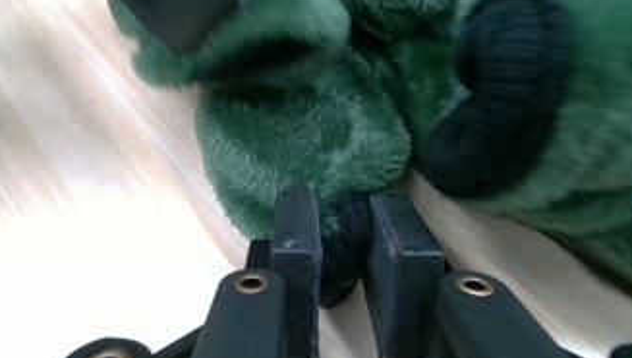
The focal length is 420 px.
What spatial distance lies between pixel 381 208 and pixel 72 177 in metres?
0.117

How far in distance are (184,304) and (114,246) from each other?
0.104ft

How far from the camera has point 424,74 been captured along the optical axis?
12.6 centimetres

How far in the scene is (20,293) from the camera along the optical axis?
0.404 ft

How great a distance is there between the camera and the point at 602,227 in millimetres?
104

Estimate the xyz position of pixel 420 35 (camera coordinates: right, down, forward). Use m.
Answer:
(0.031, -0.042, 0.126)

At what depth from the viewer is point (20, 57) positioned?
0.602ft

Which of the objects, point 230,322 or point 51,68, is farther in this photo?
point 51,68

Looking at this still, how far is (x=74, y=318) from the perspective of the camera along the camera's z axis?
0.387 feet

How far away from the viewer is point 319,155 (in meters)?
0.099

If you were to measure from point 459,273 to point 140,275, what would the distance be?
0.095 meters

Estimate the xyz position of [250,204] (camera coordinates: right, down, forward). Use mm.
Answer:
(-15, 6, 98)

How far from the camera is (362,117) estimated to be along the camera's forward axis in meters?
0.106

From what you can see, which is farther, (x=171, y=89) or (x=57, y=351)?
(x=171, y=89)

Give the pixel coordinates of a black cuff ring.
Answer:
[509, 89]

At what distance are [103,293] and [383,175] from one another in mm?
89

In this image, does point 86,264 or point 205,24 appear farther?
point 86,264

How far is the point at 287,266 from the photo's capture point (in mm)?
68
